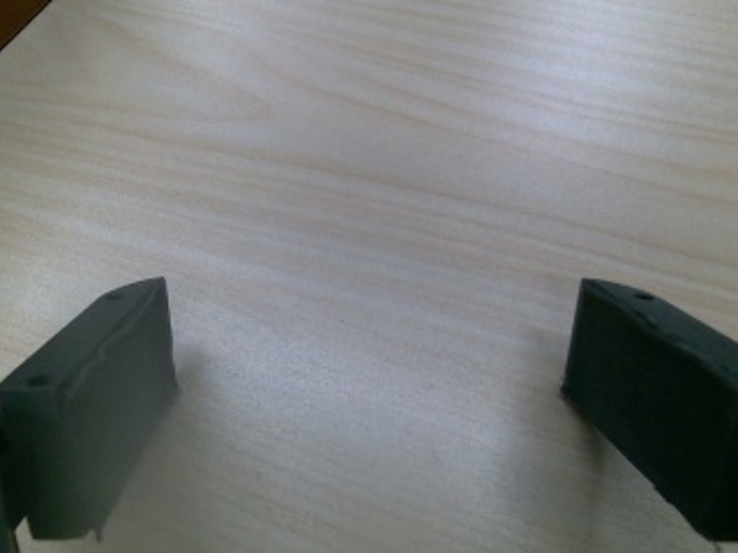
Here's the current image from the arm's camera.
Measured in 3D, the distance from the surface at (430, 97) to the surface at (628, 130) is 5.4 centimeters.
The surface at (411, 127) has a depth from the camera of 13.8 centimeters.
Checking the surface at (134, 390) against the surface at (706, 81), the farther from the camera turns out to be the surface at (706, 81).
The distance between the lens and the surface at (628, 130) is 14.3 centimeters.
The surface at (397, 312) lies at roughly 11.3 centimeters from the camera.
